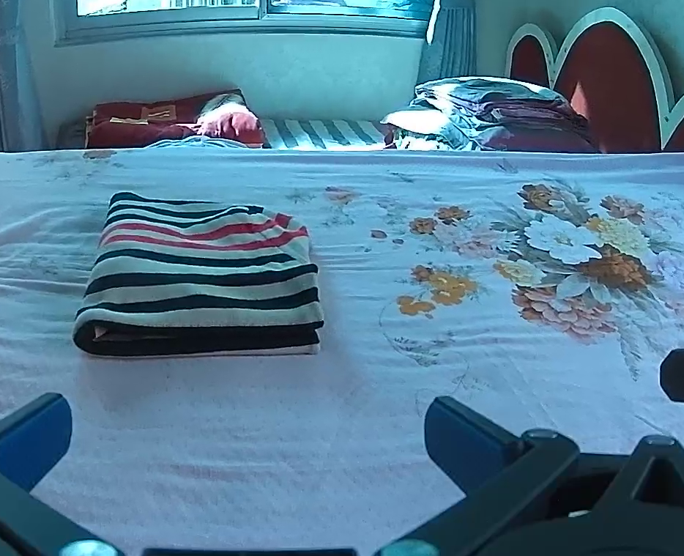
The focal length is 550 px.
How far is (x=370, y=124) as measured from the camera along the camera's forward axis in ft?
7.308

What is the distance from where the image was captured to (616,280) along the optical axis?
0.656 m

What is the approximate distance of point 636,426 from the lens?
0.423 metres

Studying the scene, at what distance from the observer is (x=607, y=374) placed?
48.7cm

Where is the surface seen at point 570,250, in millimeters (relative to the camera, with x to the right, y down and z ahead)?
(325, -36, 723)

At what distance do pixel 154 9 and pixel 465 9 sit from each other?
1.341 metres

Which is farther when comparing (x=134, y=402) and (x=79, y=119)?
(x=79, y=119)

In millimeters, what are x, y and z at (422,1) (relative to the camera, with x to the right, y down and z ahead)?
(420, -1280, 2311)

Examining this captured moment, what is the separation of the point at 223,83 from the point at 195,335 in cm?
194.3

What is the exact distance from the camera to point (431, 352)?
0.501 metres

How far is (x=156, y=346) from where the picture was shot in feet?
1.470

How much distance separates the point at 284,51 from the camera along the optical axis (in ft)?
7.117

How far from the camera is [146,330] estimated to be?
44.0cm

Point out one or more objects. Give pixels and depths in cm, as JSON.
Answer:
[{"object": "red scalloped headboard", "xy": [622, 81], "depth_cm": 164.3}, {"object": "striped garment", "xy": [201, 278], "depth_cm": 49.3}, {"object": "wide bed", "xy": [191, 432], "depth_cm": 38.1}]

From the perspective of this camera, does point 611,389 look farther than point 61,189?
No

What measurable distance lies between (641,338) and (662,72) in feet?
4.431

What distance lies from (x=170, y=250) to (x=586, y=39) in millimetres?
1882

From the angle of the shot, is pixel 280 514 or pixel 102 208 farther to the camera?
pixel 102 208
